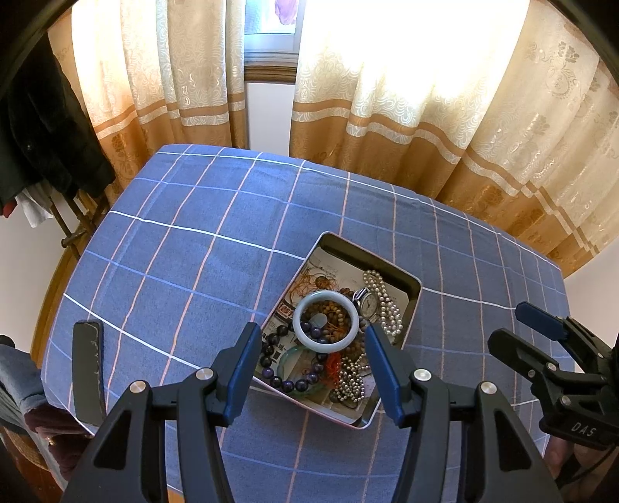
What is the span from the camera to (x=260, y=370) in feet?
0.816

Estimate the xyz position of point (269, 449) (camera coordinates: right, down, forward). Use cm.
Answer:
(-4.8, 20.9, 20.9)

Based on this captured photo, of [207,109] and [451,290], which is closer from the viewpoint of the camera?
[451,290]

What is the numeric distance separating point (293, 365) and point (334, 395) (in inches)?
2.42

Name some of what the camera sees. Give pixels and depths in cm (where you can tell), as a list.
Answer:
- pale jade bangle [326, 320]
- blue checked tablecloth [174, 247]: 31.4 cm
- pearl strand [382, 302]

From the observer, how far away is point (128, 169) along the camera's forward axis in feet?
2.371

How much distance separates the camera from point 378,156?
2.245ft

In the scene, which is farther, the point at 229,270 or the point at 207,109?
the point at 207,109

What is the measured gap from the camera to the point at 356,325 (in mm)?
252

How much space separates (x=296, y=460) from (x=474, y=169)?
885 mm

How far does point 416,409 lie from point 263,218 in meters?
0.334

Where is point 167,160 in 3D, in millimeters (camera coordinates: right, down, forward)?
(-311, -227, 406)

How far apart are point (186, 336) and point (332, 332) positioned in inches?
7.13

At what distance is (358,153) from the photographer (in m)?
0.682

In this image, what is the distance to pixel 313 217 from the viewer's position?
1.206 ft

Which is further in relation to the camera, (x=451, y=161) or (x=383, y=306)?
(x=451, y=161)

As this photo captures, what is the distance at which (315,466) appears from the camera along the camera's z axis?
0.667 feet

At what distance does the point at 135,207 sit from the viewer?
1.117 ft
